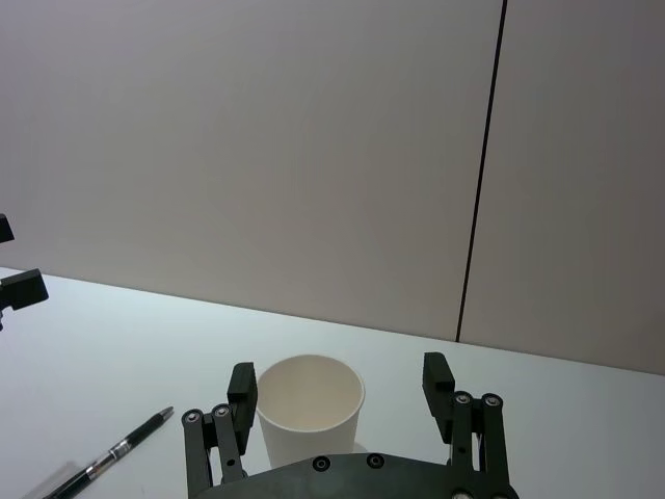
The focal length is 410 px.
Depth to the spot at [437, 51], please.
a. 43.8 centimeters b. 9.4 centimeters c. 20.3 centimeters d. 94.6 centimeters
a. 43.8 centimeters
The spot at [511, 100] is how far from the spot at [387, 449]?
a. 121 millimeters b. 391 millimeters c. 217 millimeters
b. 391 millimeters
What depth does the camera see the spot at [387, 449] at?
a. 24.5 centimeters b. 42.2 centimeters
b. 42.2 centimeters
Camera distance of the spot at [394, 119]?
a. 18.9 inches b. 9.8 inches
a. 18.9 inches
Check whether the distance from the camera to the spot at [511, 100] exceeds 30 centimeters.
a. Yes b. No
a. Yes
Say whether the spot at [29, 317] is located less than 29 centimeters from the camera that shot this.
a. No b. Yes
a. No
